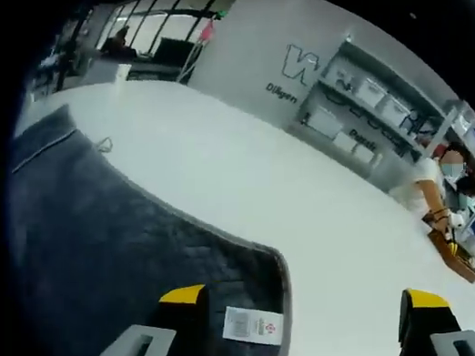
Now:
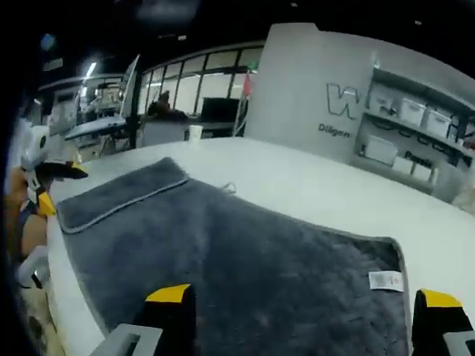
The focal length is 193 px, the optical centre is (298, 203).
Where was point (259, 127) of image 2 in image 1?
[206, 76]
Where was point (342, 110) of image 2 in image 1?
[296, 74]
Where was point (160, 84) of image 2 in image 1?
[126, 19]
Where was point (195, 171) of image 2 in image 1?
[92, 121]
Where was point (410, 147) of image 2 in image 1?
[358, 126]
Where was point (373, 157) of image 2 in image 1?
[315, 127]
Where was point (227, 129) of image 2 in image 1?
[173, 74]
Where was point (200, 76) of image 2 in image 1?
[167, 15]
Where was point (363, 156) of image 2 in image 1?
[304, 124]
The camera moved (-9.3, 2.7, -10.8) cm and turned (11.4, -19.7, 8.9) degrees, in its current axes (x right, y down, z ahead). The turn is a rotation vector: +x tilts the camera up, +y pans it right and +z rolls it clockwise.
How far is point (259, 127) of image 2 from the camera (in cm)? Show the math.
Same point in image 1: (206, 76)
Lens distortion: too large to triangulate
Estimated depth ≈ 278.6 cm
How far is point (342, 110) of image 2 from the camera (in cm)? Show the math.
Same point in image 1: (296, 74)
Lens distortion: too large to triangulate
Estimated depth ≈ 243.6 cm
